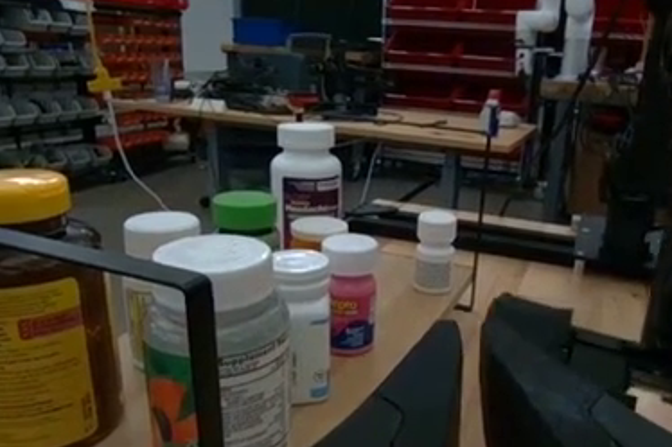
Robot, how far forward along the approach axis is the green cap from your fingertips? 28.5 cm.
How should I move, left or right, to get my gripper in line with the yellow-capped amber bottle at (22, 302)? Left.
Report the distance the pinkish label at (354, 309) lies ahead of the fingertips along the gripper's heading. 26.9 cm.
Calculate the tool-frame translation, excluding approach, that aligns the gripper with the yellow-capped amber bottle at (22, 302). Left: 19.2 cm, down: 5.5 cm.
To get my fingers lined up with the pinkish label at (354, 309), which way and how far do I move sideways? Left: 5.9 cm.
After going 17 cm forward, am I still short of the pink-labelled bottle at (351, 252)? Yes.
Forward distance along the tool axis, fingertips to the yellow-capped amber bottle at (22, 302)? 13.9 cm.
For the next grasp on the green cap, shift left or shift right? Left.
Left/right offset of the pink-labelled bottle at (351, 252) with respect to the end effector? Left: 5.9 cm.
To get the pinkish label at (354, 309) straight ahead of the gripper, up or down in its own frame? Down.
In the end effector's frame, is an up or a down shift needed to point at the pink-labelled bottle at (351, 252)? Down.
